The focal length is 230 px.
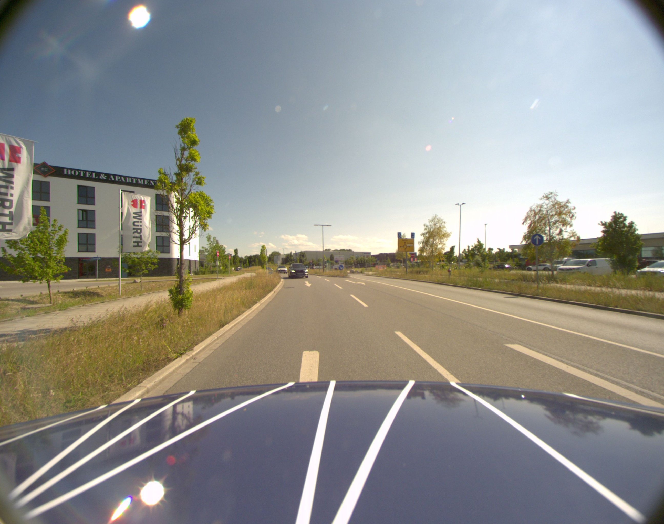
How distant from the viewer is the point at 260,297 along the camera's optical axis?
912 cm

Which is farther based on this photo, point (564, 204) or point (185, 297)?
point (564, 204)

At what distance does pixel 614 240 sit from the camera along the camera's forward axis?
17.0 metres

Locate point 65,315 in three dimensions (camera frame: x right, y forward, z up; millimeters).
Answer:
(-8453, 7350, -1593)

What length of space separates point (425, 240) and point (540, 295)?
22926mm

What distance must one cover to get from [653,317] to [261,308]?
11.7 metres

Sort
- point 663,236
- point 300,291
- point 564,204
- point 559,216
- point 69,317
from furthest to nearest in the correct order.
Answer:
point 663,236 → point 564,204 → point 559,216 → point 300,291 → point 69,317

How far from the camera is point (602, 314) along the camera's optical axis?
281 inches

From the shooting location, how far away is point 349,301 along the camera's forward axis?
32.2 feet

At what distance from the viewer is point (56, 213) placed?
1172 inches

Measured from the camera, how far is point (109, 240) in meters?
32.2

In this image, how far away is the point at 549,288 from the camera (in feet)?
37.2

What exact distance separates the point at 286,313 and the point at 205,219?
12.4ft

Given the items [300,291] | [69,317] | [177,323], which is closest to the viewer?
[177,323]

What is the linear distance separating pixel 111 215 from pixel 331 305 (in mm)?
39452

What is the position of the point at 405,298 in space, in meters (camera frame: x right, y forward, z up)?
(3.17, 10.29, -1.48)

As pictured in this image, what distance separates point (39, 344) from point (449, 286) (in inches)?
667

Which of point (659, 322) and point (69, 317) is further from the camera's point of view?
point (69, 317)

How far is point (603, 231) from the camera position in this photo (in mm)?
17731

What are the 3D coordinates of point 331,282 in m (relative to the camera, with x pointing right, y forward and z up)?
(-0.17, 19.48, -1.48)

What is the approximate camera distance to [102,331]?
5.22 m

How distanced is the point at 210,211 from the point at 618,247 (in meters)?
26.5

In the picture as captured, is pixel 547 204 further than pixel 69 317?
Yes
